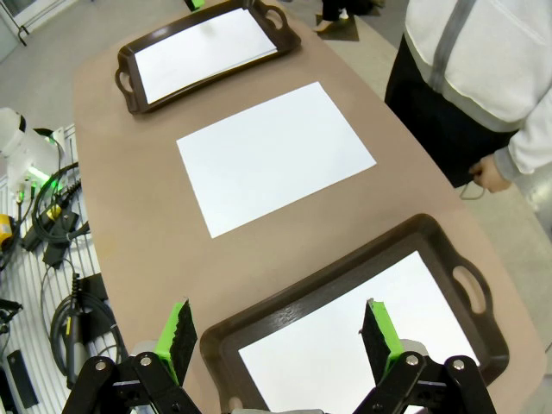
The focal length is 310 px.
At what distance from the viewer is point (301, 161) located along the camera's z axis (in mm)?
512

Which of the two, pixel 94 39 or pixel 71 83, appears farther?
pixel 94 39

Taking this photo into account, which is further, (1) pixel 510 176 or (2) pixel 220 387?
(1) pixel 510 176

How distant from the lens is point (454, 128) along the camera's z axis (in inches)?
22.93

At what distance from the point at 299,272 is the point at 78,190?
63.1 cm

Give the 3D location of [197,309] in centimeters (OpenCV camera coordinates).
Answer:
(-11.6, 14.3, 43.9)

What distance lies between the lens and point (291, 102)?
0.560 meters

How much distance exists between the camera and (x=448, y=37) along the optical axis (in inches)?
16.61

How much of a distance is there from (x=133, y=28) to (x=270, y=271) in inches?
102.19

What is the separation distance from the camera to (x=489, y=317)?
14.52 inches

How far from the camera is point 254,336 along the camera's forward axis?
41.1 centimetres

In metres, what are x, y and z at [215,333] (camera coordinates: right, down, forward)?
(-0.084, 0.166, 0.404)

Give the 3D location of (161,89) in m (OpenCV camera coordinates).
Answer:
(-0.245, -0.266, 0.600)

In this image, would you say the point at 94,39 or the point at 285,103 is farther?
the point at 94,39

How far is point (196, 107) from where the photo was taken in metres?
0.577

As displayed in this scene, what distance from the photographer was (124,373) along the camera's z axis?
10.0cm

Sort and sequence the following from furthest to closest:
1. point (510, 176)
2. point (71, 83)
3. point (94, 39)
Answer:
point (94, 39)
point (71, 83)
point (510, 176)

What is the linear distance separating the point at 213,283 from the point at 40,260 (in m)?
0.558

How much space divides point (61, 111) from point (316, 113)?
84.98 inches

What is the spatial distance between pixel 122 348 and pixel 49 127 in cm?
203.3

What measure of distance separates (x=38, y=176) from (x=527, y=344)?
44.95 inches

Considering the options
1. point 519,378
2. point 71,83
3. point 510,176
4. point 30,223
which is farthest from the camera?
point 71,83

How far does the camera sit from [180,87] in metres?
0.597
